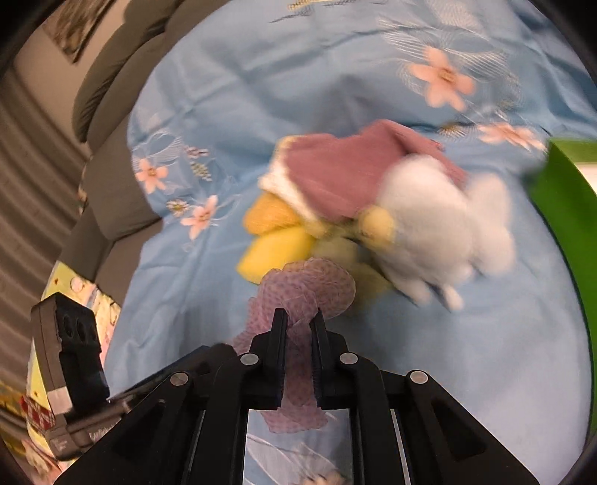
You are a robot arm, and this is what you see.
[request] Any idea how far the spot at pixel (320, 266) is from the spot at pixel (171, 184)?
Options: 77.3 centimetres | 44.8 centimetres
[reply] 44.8 centimetres
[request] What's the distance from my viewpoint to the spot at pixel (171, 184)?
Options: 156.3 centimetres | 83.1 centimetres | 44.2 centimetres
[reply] 44.2 centimetres
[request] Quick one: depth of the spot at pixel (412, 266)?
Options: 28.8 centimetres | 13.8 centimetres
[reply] 13.8 centimetres
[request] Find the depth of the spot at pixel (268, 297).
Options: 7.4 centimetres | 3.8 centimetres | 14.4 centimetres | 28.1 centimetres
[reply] 14.4 centimetres
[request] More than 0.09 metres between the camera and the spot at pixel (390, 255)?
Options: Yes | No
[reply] Yes
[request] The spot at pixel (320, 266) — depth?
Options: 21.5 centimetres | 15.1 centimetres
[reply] 15.1 centimetres
